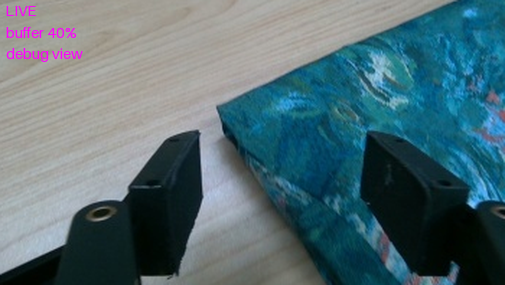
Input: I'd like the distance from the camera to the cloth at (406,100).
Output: 16 cm
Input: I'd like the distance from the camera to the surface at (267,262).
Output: 12 cm
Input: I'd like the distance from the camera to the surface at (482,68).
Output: 17 cm
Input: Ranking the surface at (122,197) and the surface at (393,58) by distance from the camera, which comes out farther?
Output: the surface at (393,58)
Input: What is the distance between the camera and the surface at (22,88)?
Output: 15 cm
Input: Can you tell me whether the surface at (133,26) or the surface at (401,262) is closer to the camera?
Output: the surface at (401,262)
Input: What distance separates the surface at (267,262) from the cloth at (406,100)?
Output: 10 cm
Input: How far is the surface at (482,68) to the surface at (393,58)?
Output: 5 cm
